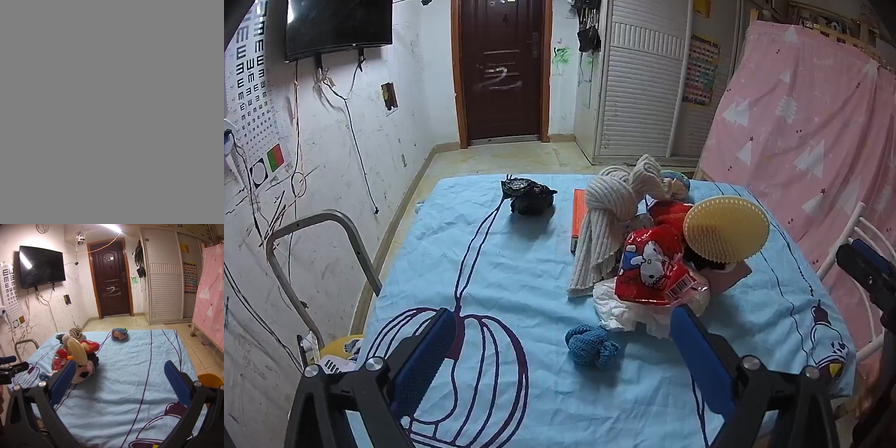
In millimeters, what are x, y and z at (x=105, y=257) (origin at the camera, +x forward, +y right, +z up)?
(2043, -187, 1861)

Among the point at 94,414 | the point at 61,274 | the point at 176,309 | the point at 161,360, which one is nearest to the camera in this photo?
the point at 94,414

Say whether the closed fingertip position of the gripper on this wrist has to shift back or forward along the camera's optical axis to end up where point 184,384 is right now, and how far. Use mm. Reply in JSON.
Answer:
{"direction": "back", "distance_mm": 66}

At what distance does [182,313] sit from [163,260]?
115.7 centimetres

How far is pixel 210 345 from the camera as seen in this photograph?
3.315 feet

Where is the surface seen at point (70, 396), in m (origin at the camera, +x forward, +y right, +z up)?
(0.199, -0.096, -0.135)

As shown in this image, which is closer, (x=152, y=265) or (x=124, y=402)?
(x=124, y=402)

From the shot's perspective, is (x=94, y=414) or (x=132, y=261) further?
(x=132, y=261)

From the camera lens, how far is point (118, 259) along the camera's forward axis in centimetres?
203.3

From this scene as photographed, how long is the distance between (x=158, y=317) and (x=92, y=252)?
85.34 inches

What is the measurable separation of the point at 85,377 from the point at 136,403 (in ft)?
0.394

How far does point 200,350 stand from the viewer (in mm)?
1123

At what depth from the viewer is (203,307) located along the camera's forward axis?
3.377ft

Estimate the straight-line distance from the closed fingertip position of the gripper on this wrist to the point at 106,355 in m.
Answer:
0.189

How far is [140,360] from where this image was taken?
271 mm

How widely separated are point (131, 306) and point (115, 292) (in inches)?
21.14

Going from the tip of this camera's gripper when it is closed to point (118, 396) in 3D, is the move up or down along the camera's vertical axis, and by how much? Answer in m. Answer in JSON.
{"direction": "down", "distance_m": 0.088}

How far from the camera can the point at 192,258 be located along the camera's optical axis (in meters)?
1.219

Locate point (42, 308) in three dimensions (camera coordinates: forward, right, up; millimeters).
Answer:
(1147, -921, 347)

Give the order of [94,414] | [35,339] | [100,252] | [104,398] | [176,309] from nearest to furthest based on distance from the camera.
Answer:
[94,414], [104,398], [35,339], [176,309], [100,252]

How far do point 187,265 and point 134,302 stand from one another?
1568 mm

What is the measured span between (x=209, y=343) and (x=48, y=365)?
1.770 metres

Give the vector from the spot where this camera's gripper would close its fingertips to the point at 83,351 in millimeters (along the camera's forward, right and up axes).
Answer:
(55, -62, 5)

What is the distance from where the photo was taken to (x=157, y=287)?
166.4 centimetres

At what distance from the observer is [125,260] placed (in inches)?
77.51

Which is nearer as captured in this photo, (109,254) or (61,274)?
(61,274)

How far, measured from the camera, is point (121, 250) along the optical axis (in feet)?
6.213
